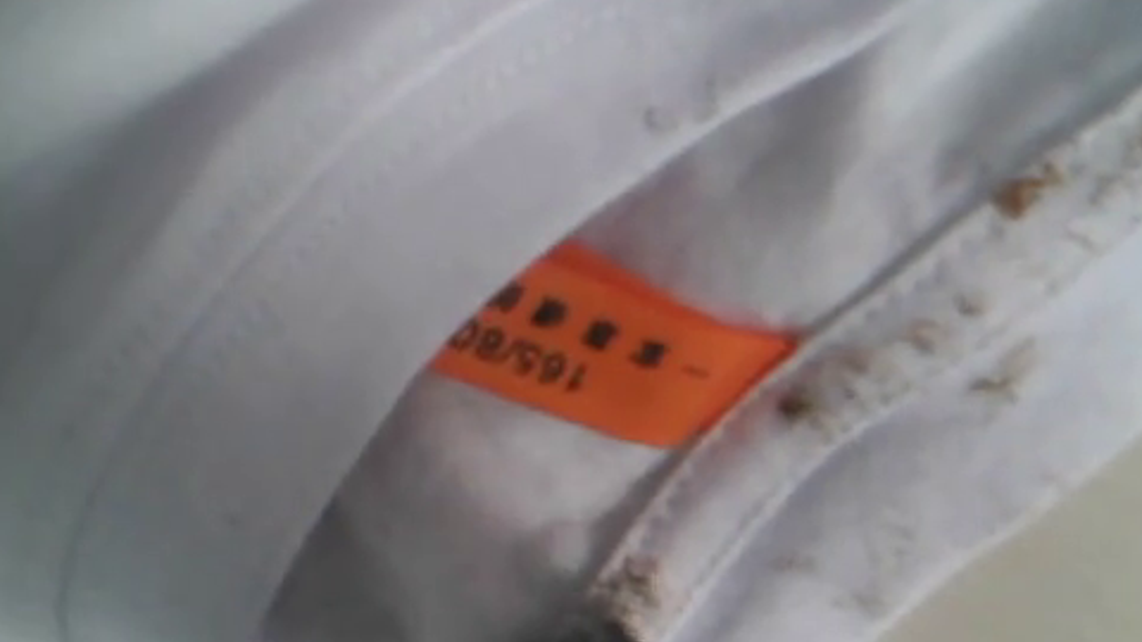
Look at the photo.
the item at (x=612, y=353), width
15 millimetres
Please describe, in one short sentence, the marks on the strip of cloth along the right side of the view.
The strip of cloth bears scattered, irregular brown stains.
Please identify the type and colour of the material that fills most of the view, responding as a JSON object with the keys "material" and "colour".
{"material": "fabric", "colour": "white"}
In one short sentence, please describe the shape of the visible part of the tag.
The visible part of the tag is a roughly rectangular strip.
